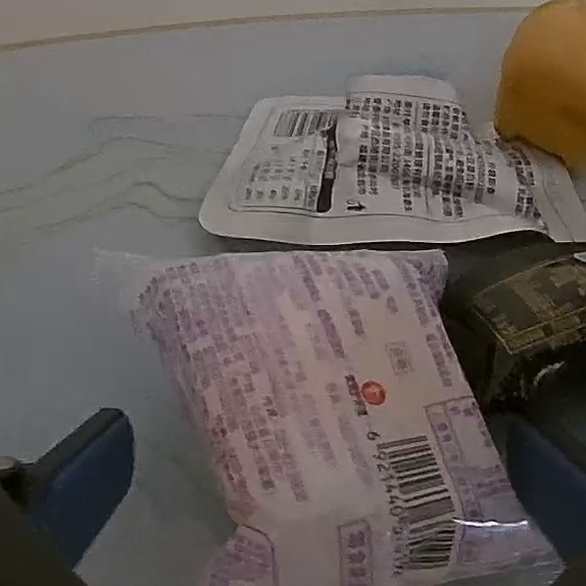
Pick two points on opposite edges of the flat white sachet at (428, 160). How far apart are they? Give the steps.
True span ≈ 10.4 cm
Opposite edges: (223, 162), (550, 159)
Span in the image = sqrt((550 - 223)^2 + (162 - 159)^2) = 327 px
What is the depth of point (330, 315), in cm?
14.6
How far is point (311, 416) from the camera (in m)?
0.133
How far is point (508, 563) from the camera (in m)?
0.137
